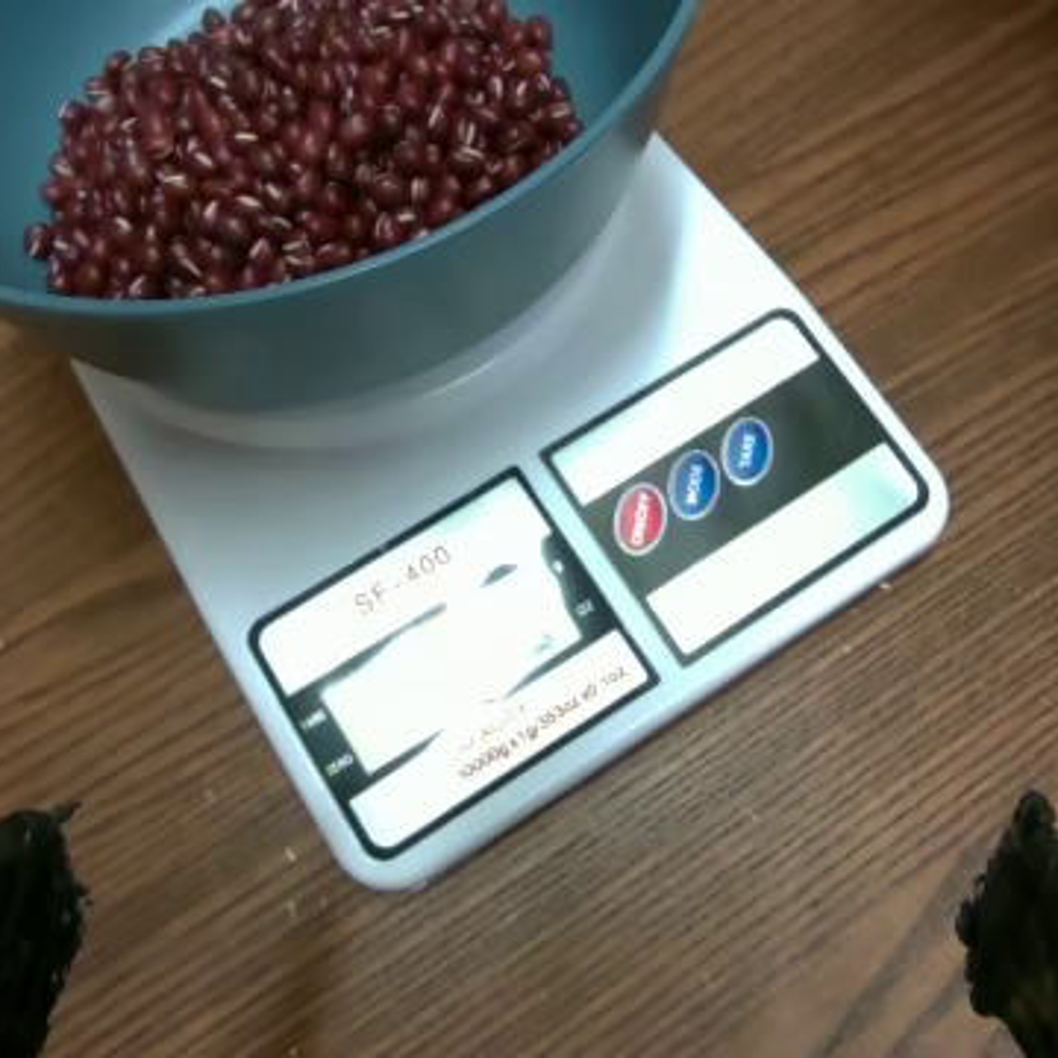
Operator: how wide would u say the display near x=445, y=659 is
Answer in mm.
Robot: 67mm
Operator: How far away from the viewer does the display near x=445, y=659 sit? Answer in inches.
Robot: 7.8in
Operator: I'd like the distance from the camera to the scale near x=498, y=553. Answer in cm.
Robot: 20.5cm
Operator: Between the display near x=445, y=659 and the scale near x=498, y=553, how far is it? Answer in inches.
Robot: 1.0in
